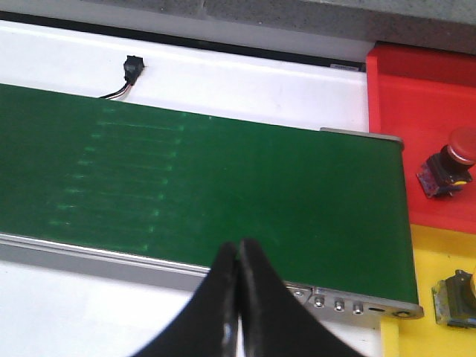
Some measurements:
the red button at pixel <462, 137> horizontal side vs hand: right
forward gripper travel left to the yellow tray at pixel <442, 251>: 8 in
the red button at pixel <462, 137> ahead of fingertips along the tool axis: 9 in
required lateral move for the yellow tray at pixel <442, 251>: right
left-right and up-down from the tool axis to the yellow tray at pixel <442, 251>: right by 8 in, down by 5 in
